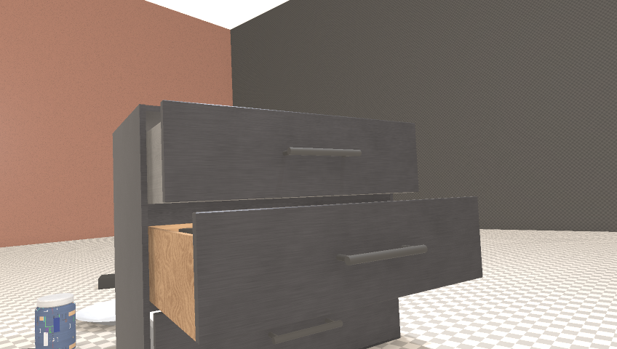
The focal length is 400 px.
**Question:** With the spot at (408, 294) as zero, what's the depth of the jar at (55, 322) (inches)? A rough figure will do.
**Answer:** about 10in

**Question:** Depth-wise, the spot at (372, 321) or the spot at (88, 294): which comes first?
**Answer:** the spot at (372, 321)

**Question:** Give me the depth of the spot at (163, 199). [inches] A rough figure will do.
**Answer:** about 21in

